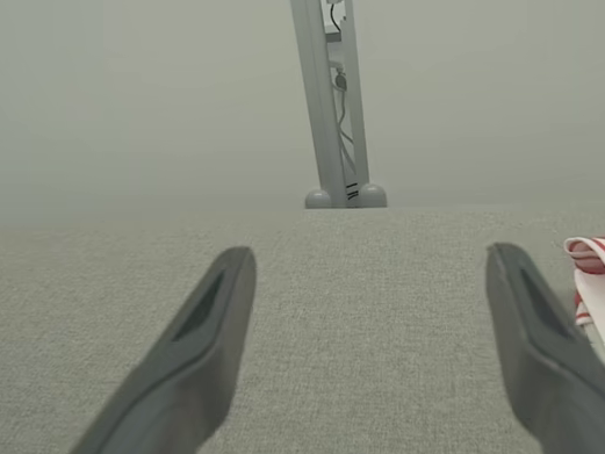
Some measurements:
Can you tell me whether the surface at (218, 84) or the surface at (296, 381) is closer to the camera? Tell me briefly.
Should be the surface at (296, 381).
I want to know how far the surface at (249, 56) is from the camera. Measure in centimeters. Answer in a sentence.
That's 69.2 cm.
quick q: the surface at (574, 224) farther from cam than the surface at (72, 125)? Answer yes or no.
No
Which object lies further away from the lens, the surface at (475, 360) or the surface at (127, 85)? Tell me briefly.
The surface at (127, 85), by depth.
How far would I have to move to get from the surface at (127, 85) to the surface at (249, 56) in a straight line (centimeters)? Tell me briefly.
Roughly 16.4 cm.
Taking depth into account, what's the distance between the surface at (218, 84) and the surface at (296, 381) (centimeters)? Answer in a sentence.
That's roughly 49.9 cm.
